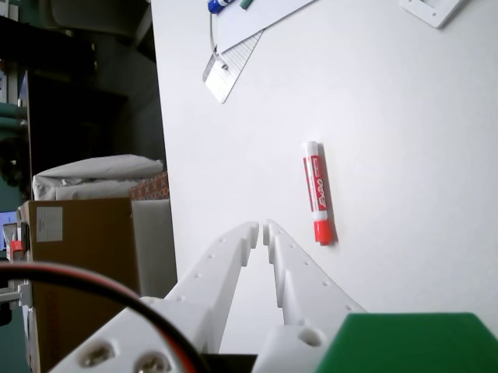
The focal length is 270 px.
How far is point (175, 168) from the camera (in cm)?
55.5
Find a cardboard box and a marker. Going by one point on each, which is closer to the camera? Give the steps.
Cardboard box: pixel (87, 235), depth ≈ 71.1 cm
Marker: pixel (313, 171), depth ≈ 30.4 cm
Comparison: 30.4 < 71.1
Closer: marker
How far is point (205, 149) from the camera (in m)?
0.48
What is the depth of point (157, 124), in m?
1.87
